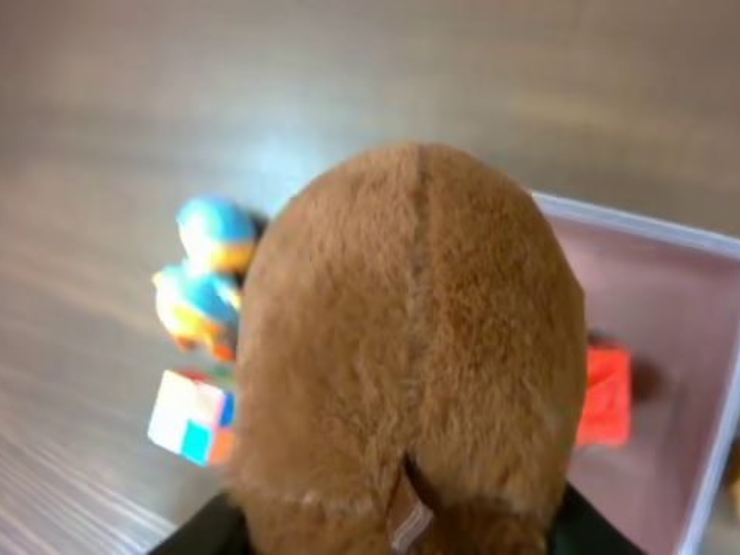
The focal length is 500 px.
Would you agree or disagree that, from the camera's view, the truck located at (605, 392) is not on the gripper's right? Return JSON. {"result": "disagree"}
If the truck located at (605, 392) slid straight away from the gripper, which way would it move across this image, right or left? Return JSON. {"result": "right"}
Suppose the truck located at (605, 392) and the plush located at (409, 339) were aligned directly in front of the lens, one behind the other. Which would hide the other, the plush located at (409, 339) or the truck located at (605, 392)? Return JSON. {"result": "the plush"}
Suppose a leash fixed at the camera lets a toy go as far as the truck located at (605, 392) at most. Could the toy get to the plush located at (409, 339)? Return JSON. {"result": "yes"}
